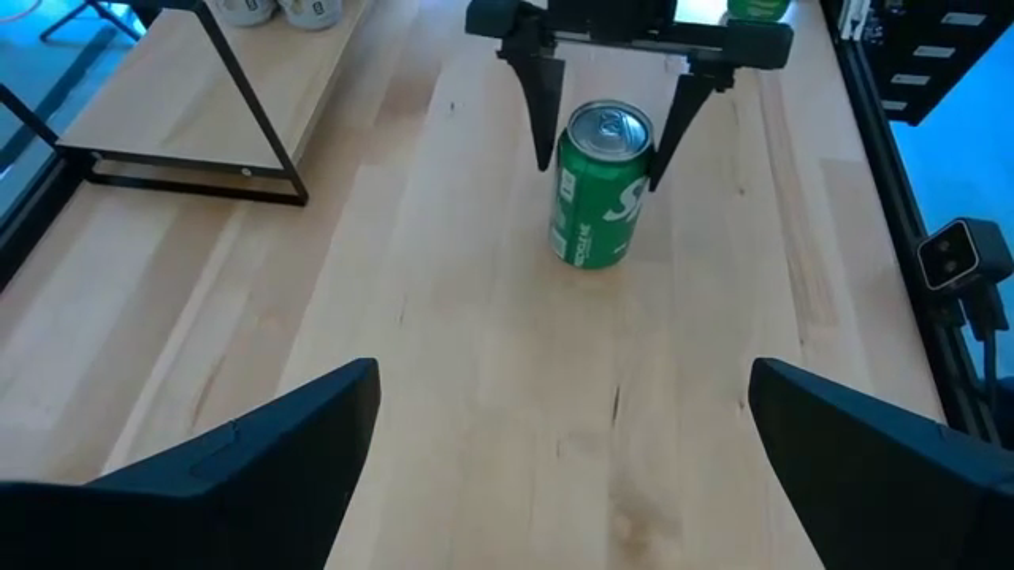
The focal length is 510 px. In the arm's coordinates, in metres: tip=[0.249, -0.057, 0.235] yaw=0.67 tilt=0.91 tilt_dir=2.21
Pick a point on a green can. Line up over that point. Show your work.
Green can: pixel (604, 148)
Where the gripper would land: (513, 530)
Error right in the picture: about 0.052 m
Error up in the picture: about 0.201 m
Picture right, in the arm's axes = (cos(yaw), sin(yaw)) = (cos(0.67), sin(0.67)) = (0.784, 0.621)
Picture up, in the arm's axes = (-sin(yaw), cos(yaw)) = (-0.621, 0.784)
Move = error right * picture right + error up * picture up = 0.052 * (0.784, 0.621) + 0.201 * (-0.621, 0.784) = (-0.084, 0.190) m
New position = tip + move = (0.249, -0.057) + (-0.084, 0.190) = (0.165, 0.133) m
Distance to move = sqrt((-0.084)^2 + 0.190^2) = 0.208 m
Lined up before moving (within 0.02 m)? 0.208 >= 0.02, so no
